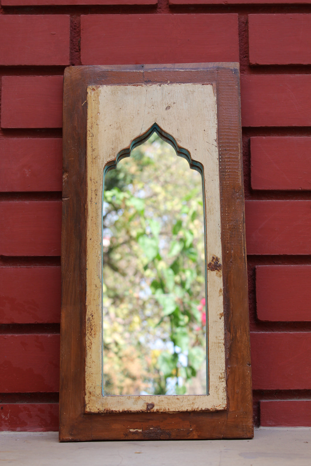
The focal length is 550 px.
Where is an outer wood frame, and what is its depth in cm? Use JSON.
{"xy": [230, 270], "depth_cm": 74.7}
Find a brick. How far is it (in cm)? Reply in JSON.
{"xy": [158, 38], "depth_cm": 81.7}
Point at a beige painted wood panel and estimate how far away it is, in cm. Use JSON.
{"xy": [103, 149], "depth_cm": 76.5}
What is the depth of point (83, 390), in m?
0.723
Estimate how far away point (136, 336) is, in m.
1.212
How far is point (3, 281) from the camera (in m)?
0.792
